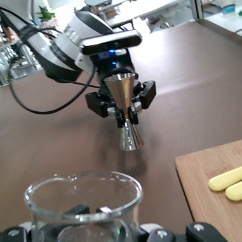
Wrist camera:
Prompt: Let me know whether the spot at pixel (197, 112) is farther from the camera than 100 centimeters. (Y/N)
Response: N

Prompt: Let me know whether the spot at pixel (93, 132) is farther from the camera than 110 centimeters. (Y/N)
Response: N

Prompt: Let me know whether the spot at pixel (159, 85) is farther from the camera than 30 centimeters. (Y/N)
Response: Y

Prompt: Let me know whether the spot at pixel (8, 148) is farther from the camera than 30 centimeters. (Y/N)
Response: Y

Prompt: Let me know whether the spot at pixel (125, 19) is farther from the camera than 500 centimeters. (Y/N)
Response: N

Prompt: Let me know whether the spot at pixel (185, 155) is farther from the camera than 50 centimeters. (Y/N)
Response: N

